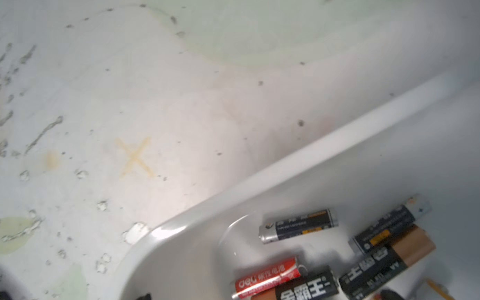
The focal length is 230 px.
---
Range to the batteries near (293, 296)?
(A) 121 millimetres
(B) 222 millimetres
(A)
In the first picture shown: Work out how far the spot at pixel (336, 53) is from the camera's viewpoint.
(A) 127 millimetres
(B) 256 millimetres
(A)
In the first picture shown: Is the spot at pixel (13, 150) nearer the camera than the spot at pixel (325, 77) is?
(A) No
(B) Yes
(A)
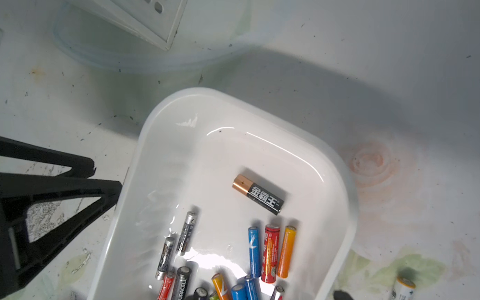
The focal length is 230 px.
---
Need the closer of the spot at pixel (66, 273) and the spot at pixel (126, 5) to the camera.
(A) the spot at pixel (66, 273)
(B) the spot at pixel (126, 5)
(B)
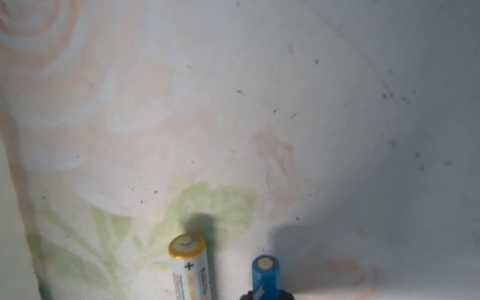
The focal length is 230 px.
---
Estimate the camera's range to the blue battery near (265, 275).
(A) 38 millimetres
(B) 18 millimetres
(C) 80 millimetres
(C)
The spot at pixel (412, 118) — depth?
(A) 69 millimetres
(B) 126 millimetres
(A)
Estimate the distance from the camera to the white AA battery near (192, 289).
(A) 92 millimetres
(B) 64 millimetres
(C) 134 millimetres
(A)
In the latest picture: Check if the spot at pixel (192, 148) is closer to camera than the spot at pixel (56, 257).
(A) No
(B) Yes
(B)
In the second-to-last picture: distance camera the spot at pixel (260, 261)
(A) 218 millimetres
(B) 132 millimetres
(A)
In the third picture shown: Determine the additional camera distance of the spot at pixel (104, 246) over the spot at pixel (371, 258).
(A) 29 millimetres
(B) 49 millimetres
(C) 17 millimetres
(A)
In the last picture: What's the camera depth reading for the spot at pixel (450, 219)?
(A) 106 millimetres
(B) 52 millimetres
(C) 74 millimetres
(C)
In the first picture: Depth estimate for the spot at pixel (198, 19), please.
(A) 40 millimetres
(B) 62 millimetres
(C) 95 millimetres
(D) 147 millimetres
(D)
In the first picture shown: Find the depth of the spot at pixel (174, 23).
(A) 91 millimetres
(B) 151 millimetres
(B)
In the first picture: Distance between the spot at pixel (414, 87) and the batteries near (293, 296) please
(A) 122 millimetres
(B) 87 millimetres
(A)
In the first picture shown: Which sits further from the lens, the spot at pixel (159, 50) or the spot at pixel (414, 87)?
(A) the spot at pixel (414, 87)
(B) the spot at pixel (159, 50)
(B)
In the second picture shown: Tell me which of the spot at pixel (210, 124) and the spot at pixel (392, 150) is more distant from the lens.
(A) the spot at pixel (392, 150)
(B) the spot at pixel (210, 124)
(B)
